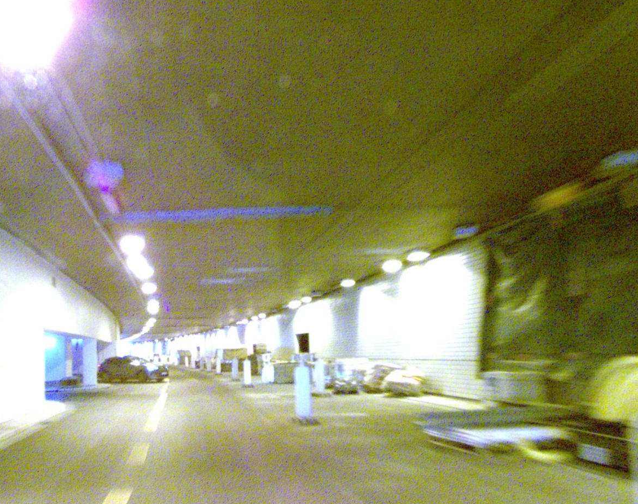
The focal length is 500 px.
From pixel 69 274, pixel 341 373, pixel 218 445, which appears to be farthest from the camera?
pixel 341 373

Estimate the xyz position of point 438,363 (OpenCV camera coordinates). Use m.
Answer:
(3.40, 3.38, 15.87)

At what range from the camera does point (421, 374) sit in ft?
55.0

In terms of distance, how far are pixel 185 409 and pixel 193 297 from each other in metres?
11.6

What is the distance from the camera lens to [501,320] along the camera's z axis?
1329 cm

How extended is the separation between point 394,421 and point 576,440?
4.74m

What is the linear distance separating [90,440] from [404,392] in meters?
9.92

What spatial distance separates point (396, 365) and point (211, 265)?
764cm

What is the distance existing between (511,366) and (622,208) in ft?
13.1

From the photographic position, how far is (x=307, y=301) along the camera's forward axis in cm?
3006

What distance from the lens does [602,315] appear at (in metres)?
10.5

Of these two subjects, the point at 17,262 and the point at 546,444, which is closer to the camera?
the point at 546,444

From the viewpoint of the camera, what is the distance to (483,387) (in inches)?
478

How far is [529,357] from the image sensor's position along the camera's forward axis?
1217cm

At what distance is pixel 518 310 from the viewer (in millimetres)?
12623

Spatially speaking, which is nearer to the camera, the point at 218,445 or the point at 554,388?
the point at 218,445

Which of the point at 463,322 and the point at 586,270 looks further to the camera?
the point at 463,322

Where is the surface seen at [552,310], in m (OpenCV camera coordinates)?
(4.53, 1.31, 11.60)

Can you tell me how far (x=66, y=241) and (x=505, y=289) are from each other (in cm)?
1041

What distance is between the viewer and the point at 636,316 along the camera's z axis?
9841mm

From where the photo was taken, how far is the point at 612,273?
10414 mm

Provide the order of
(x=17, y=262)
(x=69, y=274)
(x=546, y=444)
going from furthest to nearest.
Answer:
(x=69, y=274)
(x=17, y=262)
(x=546, y=444)

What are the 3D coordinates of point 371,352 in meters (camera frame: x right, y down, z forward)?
(1.98, 4.05, 20.94)
